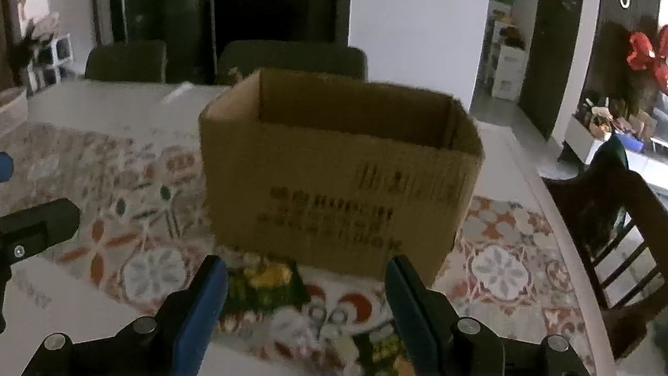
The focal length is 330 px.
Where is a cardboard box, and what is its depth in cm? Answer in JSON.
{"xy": [332, 172], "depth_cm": 24.8}
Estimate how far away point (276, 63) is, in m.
0.75
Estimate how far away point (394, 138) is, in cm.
37.0
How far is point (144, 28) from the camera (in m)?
1.68
